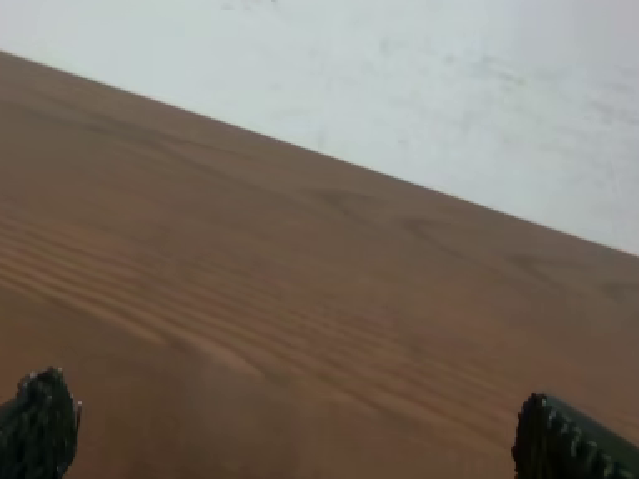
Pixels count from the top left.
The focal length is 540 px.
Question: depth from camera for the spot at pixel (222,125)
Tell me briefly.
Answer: 608 millimetres, roughly.

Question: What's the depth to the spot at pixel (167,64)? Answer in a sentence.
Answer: Its depth is about 592 millimetres.

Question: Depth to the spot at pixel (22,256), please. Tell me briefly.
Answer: 343 millimetres, roughly.

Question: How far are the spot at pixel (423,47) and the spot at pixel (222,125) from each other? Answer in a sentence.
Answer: It's about 233 millimetres.

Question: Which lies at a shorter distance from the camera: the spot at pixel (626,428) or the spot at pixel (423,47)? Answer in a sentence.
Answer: The spot at pixel (626,428) is closer.

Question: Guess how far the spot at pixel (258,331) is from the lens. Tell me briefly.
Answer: 350 millimetres.

